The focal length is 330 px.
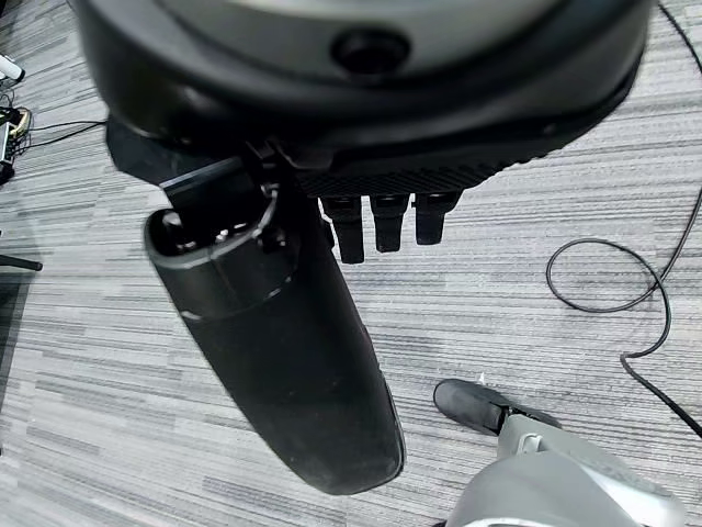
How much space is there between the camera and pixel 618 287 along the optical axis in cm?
55.9

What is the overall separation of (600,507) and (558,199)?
57.9 centimetres

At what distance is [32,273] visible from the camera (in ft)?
3.900

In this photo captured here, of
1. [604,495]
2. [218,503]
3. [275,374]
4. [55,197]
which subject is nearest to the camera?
[275,374]

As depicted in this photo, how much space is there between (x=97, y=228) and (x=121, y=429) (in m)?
0.642

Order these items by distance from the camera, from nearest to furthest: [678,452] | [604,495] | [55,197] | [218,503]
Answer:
[604,495] → [678,452] → [218,503] → [55,197]

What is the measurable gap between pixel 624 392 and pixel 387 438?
623 mm

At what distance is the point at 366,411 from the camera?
88mm

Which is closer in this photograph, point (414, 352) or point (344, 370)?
point (344, 370)

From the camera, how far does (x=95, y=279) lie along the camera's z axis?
1029 millimetres

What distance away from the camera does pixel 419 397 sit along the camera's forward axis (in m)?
0.617

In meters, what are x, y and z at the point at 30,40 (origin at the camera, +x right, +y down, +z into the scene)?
(-1.683, -1.233, 1.702)

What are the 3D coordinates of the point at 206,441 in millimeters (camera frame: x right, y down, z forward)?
(-325, 384, 756)

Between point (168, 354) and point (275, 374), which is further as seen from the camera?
point (168, 354)

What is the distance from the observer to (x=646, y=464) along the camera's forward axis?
19.46 inches

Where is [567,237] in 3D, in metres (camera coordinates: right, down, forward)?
(0.394, -0.065, 0.596)

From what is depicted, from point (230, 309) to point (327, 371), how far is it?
0.089 feet

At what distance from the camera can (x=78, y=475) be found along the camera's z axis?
2.875 feet

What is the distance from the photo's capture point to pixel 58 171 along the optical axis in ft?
4.157

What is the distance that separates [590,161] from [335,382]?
73.0 centimetres

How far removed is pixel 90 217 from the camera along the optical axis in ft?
3.665

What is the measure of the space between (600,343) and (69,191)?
5.350ft

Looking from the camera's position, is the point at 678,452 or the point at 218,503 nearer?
the point at 678,452
